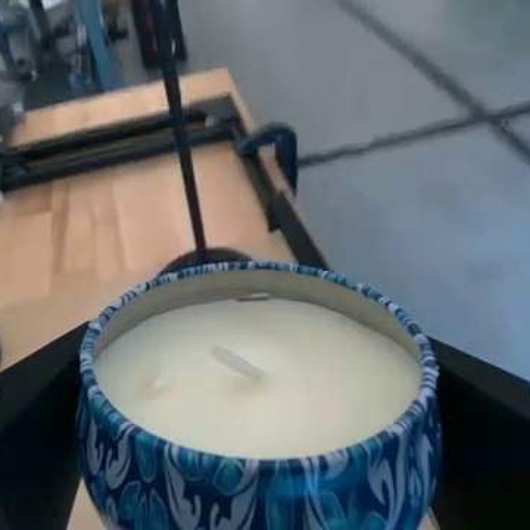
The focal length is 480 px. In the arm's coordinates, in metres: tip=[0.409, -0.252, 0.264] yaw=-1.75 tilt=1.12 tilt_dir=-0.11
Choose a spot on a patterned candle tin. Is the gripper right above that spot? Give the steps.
Patterned candle tin: at (256, 389)
Going straight down, the gripper lands at: (249, 345)
Offset right in the picture ≈ 0.002 m
Offset up in the picture ≈ -0.021 m
Picture right, in the arm's axes = (cos(yaw), sin(yaw)) = (cos(-1.75), sin(-1.75)) = (-0.178, -0.984)
Picture up, in the arm's axes = (-sin(yaw), cos(yaw)) = (0.984, -0.178)
Move = offset right × picture right + offset up × picture up = 0.002 × (-0.178, -0.984) + (-0.021) × (0.984, -0.178) = (-0.021, 0.002) m
New position = tip + move = (0.409, -0.252) + (-0.021, 0.002) = (0.388, -0.250) m
Distance to move = √((-0.021)² + 0.002²) = 0.021 m
Lined up (within 0.02 m)? 0.021 ≥ 0.02, so no
